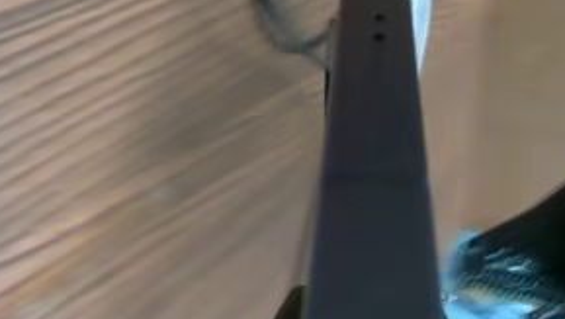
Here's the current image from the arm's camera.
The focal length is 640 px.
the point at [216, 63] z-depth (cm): 33.9
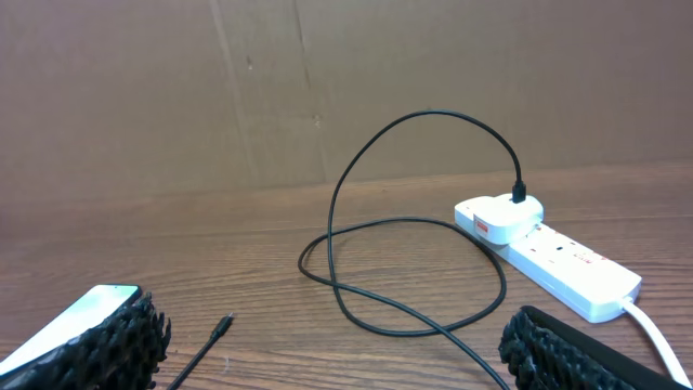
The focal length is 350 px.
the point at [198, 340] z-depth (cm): 35.0
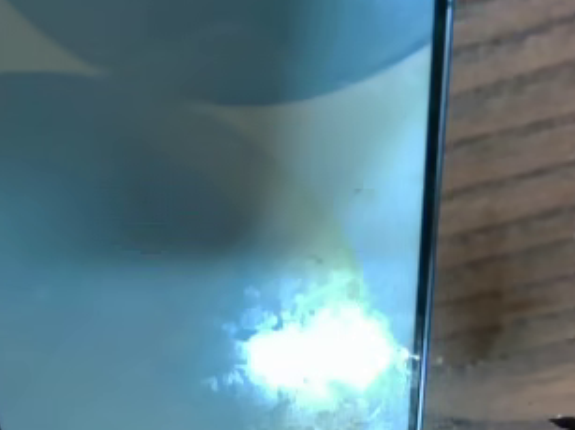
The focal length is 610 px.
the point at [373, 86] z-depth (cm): 8.3
